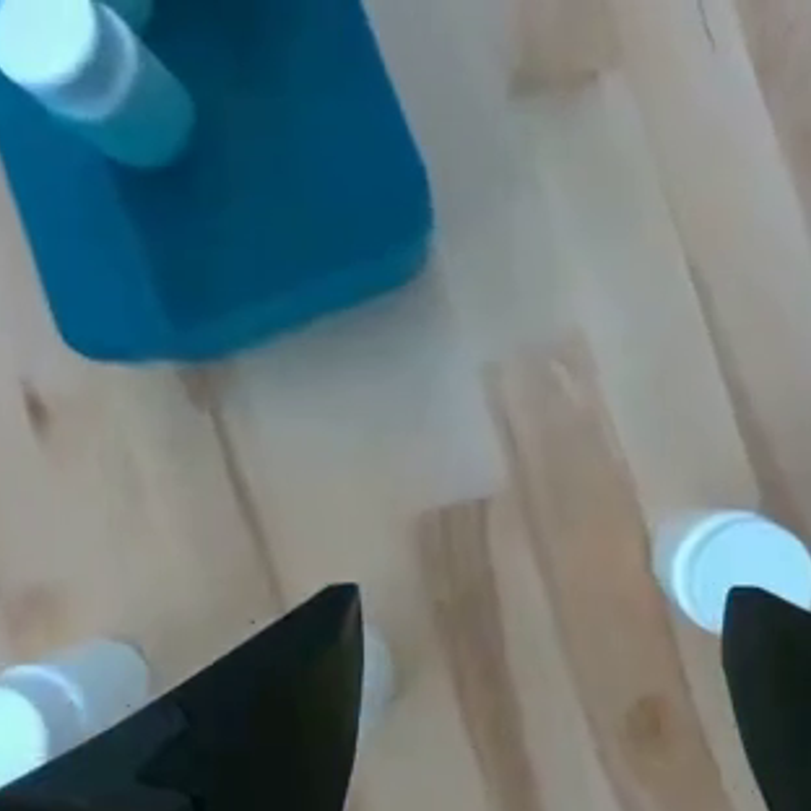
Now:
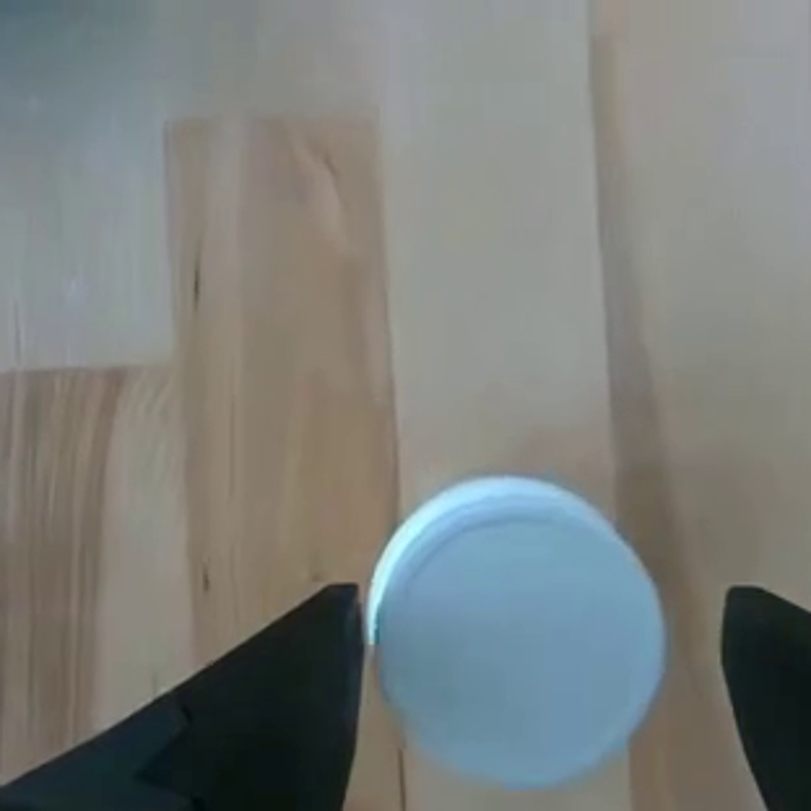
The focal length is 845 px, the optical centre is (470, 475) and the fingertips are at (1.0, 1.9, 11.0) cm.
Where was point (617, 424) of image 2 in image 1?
[753, 465]
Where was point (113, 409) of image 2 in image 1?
[484, 519]
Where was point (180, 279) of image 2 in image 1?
[504, 446]
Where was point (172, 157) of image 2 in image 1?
[484, 383]
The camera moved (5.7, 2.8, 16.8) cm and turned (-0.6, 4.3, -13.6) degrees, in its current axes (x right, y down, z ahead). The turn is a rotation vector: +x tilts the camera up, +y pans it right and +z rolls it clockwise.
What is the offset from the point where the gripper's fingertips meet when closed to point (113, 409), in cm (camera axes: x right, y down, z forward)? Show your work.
In image 1: (484, 519)
Lens distortion: small
With the camera's turn undone = (484, 519) rotated by (0.6, -4.3, 13.6) degrees = (411, 505)
Parallax in x = 411 - 113 = 298 px
Pixels from centre = 411 - 470 = -59 px
Depth = (focal length · move right - pixels from centre · move ahead) / parallax = (845 · 5.7 - (-59) · 16.8) / 298 = (4816.5 - (-991.2)) / 298 = 5807.7 / 298 = 19.5 cm
Right of the camera = (x - centre x) · depth / focal length = (113 - 470) · 19.5 / 845 = -8.2 cm
Down from the camera = (y - centre y) · depth / focal length = (409 - 475) · 19.5 / 845 = -1.5 cm
From the fingertips = (right, down, depth) - fingertips = (-8.2, -1.5, 19.5) - (1.0, 1.9, 11.0) = (-9.2, -3.4, 8.5) cm
Between the fingers? no
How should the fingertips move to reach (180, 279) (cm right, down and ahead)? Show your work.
In image 1: (504, 446)
Lens distortion: small
With the camera's turn undone = (504, 446) rotated by (0.6, -4.3, 13.6) degrees = (448, 439)
Parallax in x = 448 - 180 = 268 px
Pixels from centre = 448 - 470 = -22 px
Depth = (focal length · move right - pixels from centre · move ahead) / parallax = (845 · 5.7 - (-22) · 16.8) / 268 = (4816.5 - (-369.6)) / 268 = 5186.1 / 268 = 19.4 cm
Right of the camera = (x - centre x) · depth / focal length = (180 - 470) · 19.4 / 845 = -6.7 cm
Down from the camera = (y - centre y) · depth / focal length = (279 - 475) · 19.4 / 845 = -4.5 cm
From the fingertips = (right, down, depth) - fingertips = (-6.7, -4.5, 19.4) - (1.0, 1.9, 11.0) = (-7.7, -6.4, 8.4) cm
Between the fingers? no
